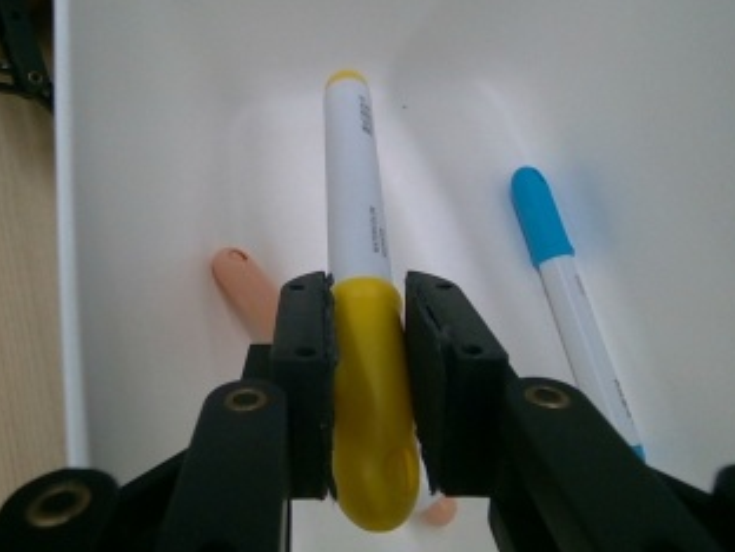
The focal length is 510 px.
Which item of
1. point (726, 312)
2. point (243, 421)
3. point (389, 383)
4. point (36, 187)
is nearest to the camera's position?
point (243, 421)

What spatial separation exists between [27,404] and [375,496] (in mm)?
172

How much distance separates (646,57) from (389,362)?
171 millimetres

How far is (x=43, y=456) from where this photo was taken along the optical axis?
185 mm

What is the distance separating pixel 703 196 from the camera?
0.616 feet

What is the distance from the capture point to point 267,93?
24.0cm

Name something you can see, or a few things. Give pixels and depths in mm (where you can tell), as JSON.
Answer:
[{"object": "bin floor", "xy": [722, 138], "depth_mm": 178}, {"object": "blue-capped marker", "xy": [561, 288], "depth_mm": 222}, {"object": "peach-coloured marker", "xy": [239, 288], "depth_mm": 200}, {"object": "yellow marker", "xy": [352, 194]}]

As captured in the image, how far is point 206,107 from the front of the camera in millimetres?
215

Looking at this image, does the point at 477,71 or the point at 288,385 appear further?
the point at 477,71

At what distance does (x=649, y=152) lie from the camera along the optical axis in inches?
8.08

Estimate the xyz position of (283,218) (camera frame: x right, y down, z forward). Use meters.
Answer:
(-0.038, -0.026, 0.229)

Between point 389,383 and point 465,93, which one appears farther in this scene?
point 465,93

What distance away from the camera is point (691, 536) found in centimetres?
5.0

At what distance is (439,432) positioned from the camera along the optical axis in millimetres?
78

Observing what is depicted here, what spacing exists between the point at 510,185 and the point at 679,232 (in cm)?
7.4

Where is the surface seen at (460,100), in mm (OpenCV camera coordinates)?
(46, -88, 261)

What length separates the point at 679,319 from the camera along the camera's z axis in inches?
8.02

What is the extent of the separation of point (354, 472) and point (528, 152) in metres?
0.21
